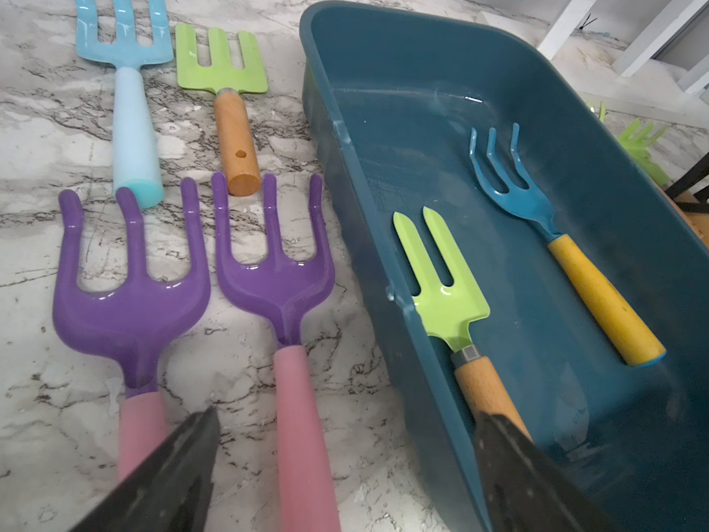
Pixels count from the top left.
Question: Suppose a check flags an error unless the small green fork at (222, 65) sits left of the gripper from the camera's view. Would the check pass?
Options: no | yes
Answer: yes

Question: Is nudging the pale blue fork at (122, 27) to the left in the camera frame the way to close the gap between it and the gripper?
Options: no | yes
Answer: no

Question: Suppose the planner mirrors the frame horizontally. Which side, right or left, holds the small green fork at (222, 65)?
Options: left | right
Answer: right

